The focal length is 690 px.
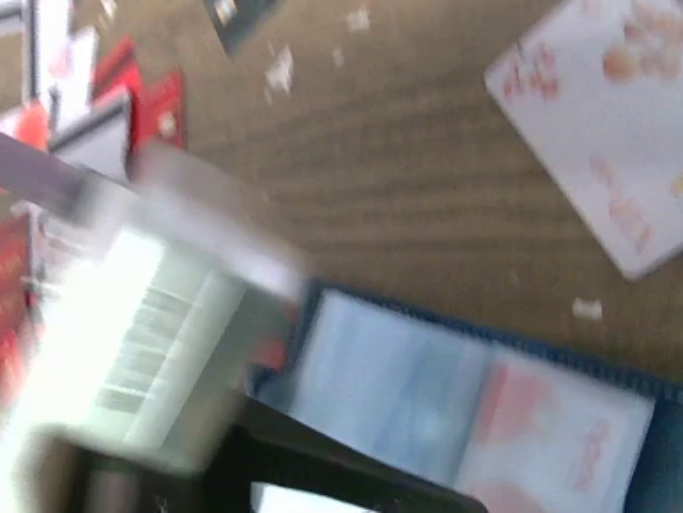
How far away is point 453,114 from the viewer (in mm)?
253

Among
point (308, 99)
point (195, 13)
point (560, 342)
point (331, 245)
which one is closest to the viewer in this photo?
point (560, 342)

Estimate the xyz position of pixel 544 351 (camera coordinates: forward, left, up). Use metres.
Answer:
(0.215, -0.061, -0.029)

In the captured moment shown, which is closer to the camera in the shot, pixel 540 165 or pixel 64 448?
pixel 64 448

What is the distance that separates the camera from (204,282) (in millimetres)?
98

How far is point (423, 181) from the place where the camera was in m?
0.256

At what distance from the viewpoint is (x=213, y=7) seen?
34.6 centimetres

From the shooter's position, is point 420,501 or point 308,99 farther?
point 308,99

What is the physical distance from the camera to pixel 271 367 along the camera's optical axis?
272 millimetres

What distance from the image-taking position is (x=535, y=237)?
22.7cm

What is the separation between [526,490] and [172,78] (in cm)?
26.5

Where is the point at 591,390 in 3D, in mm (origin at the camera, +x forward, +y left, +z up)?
(190, -66, -36)

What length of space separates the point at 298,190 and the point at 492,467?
0.453 feet

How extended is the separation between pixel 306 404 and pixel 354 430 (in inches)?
0.93

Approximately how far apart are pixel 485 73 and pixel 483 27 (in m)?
0.017

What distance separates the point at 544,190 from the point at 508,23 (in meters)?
0.060

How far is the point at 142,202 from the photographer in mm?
92

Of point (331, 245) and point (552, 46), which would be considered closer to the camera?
point (552, 46)

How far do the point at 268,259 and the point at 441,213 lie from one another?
0.155 metres

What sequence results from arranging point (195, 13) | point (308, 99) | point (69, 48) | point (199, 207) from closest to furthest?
1. point (199, 207)
2. point (308, 99)
3. point (195, 13)
4. point (69, 48)

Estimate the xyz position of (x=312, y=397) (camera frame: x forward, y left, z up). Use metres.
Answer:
(0.251, 0.011, -0.052)

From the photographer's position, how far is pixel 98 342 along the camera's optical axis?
9.7 centimetres

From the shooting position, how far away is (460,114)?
9.90 inches
